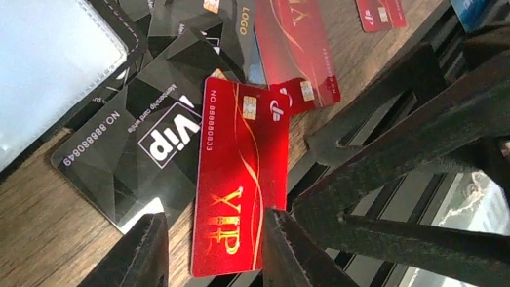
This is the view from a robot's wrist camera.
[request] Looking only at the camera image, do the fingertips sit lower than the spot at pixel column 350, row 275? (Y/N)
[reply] N
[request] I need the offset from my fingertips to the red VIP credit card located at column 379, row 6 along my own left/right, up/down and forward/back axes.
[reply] 4.5 inches to the right, 0.6 inches up, 7.7 inches forward
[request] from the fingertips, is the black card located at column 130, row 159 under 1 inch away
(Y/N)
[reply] N
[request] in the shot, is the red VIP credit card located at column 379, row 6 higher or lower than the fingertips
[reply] higher
